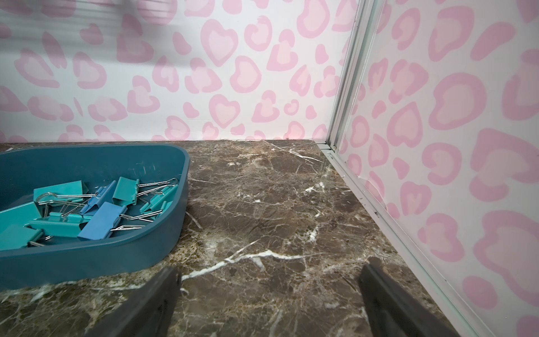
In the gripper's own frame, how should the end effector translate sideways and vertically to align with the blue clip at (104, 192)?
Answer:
Left: 22.9 centimeters / down: 5.7 centimeters.
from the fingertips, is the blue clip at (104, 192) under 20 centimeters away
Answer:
No.
